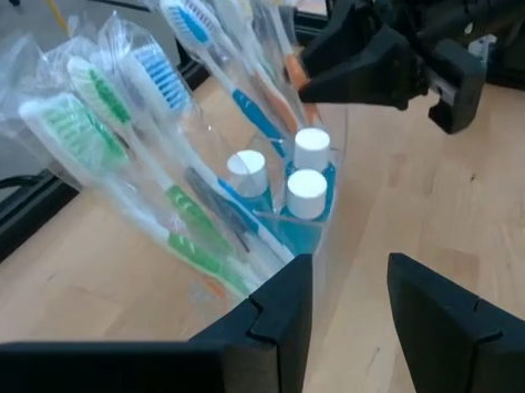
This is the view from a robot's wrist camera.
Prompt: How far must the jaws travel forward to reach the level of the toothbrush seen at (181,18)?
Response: Approximately 100 mm

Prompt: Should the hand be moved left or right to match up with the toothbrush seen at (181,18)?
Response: Left

